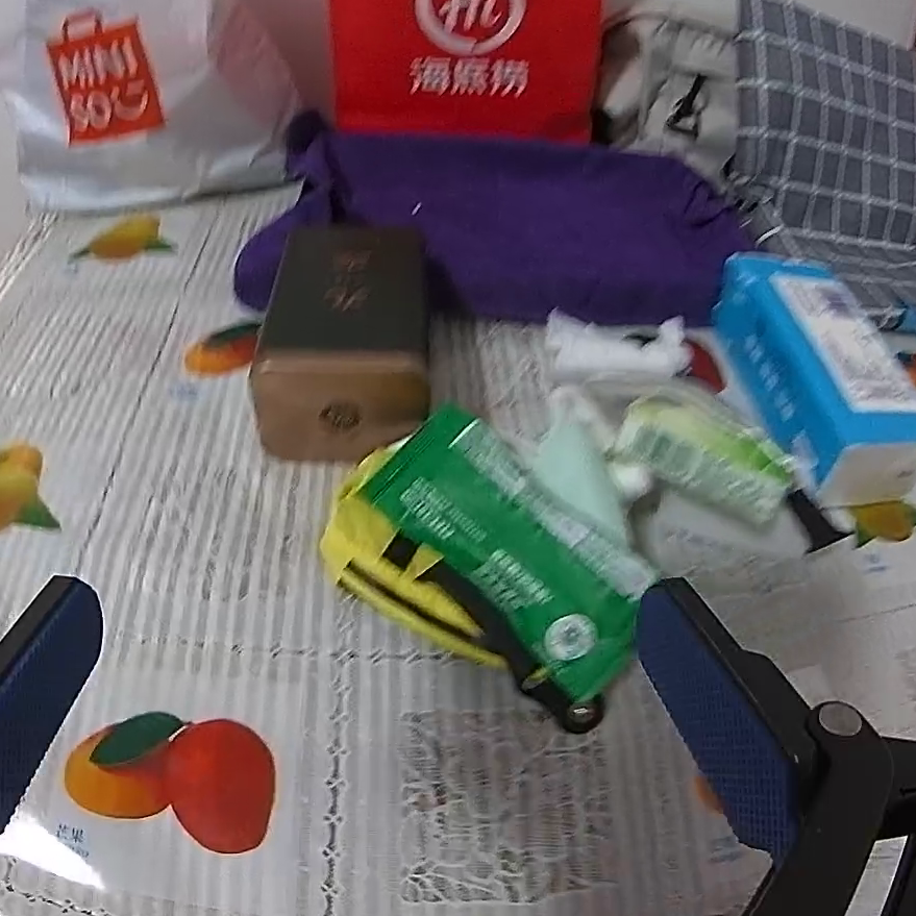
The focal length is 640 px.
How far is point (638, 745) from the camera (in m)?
0.209
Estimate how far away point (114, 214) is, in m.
0.494
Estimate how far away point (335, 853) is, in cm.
18.4
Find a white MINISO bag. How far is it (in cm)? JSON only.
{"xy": [147, 92], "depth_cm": 40.9}
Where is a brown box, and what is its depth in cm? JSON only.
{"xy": [338, 378], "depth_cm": 27.6}
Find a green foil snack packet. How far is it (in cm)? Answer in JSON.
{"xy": [453, 487], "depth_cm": 25.1}
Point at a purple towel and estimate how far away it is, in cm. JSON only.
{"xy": [528, 228], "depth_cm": 46.7}
